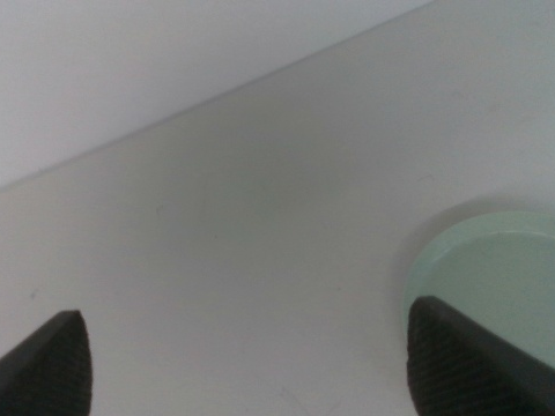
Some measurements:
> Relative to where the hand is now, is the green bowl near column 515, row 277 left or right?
right
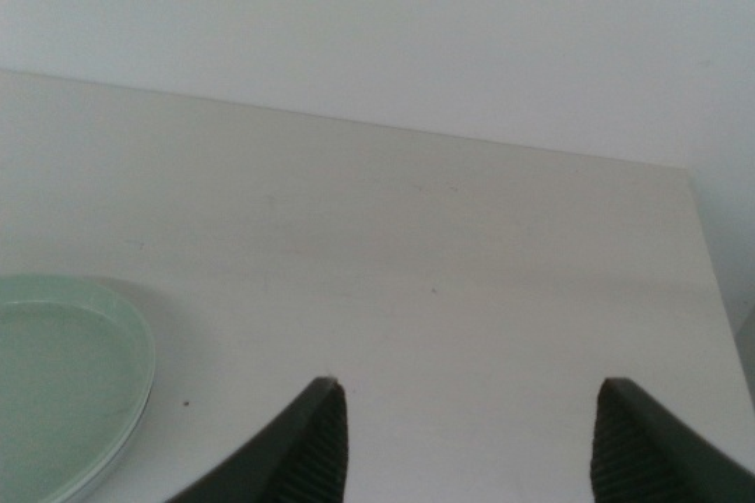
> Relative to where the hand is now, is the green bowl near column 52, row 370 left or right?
left
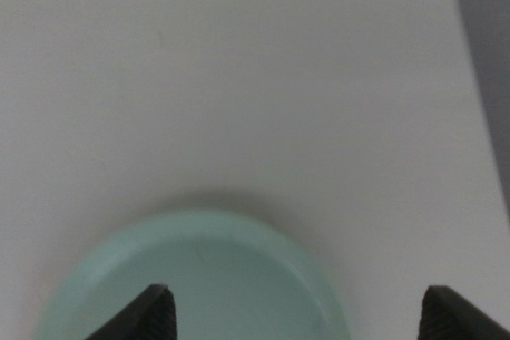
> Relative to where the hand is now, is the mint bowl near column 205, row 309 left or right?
left
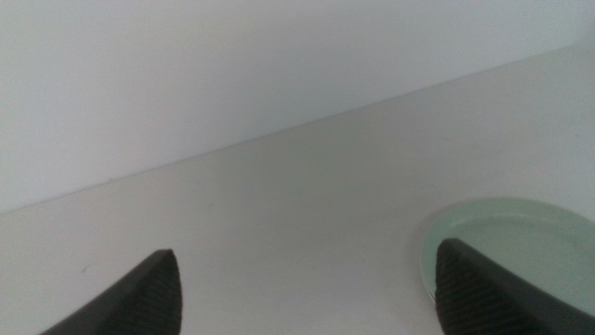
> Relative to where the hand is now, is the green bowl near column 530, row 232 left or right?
right
